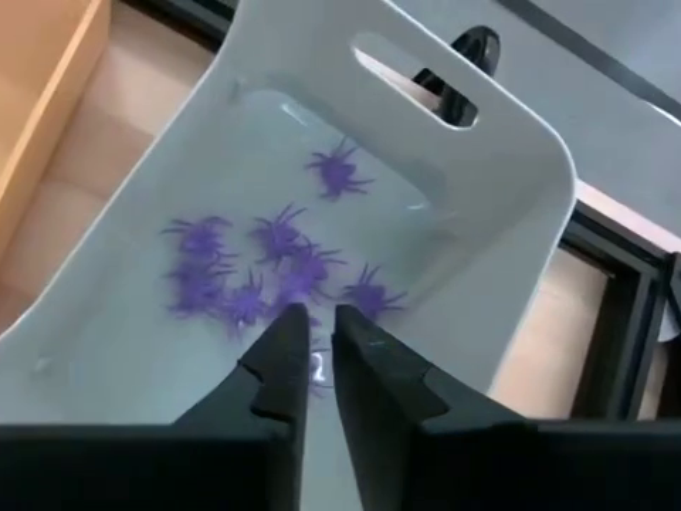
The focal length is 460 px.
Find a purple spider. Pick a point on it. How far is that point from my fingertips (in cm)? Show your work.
Where the fingertips would meet: at (329, 332), depth ≈ 10.9 cm
Purple spider: at (365, 293), depth ≈ 22.4 cm
Ahead = object depth − fingertip depth = 22.4 − 10.9 = 11.5 cm
Right of the fingertips ≈ 2.9 cm
Down from the fingertips ≈ 0.1 cm
Distance = √(ahead² + right² + down²) = √(11.5² + 2.9² + 0.1²) = 11.9 cm
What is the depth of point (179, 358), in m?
0.202
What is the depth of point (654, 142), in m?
1.437
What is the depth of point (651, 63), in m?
1.477
